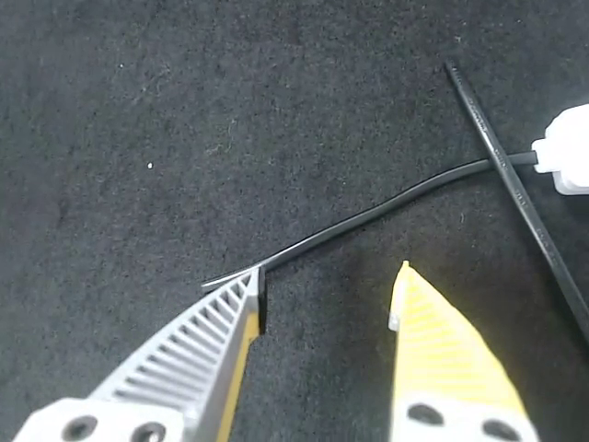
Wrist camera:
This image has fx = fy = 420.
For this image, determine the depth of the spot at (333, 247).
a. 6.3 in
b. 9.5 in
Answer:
a. 6.3 in
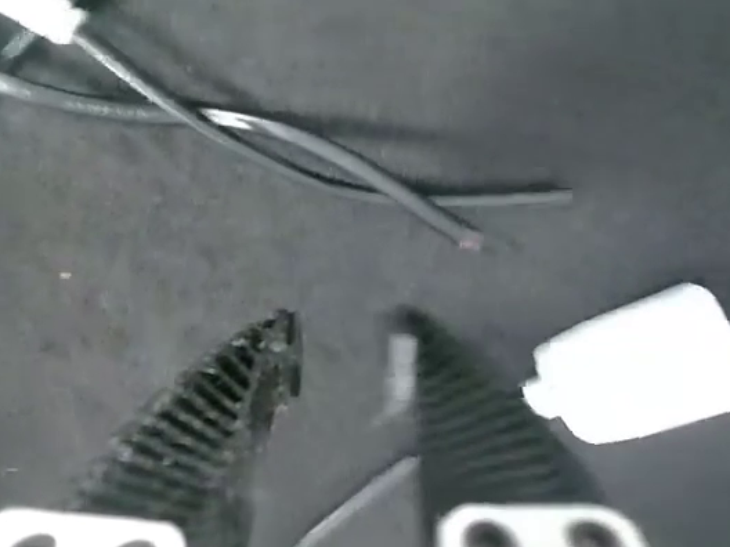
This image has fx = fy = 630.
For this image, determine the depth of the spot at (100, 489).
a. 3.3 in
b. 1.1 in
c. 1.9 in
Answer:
a. 3.3 in
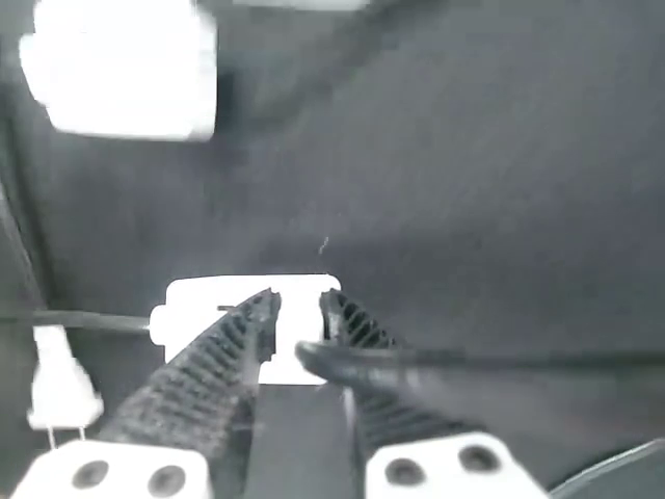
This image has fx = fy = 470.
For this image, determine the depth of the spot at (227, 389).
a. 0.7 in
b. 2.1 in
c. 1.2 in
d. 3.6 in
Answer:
d. 3.6 in
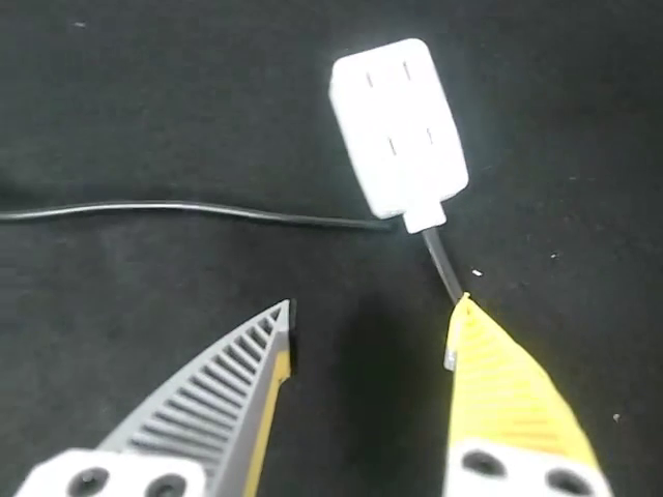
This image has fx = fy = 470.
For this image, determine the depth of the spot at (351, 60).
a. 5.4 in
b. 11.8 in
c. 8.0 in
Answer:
a. 5.4 in
